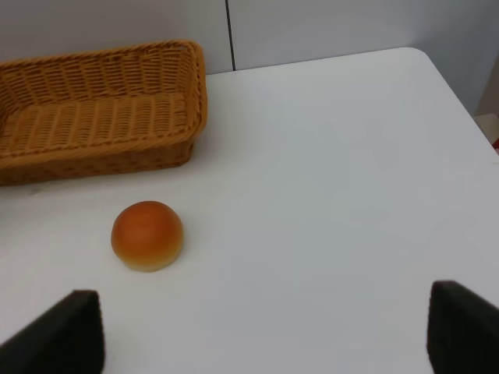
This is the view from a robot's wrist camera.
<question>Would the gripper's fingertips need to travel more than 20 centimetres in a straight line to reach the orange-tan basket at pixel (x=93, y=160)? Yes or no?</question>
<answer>yes</answer>
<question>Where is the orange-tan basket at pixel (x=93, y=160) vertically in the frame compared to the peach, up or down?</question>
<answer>up</answer>
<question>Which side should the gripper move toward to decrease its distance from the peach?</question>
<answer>left</answer>
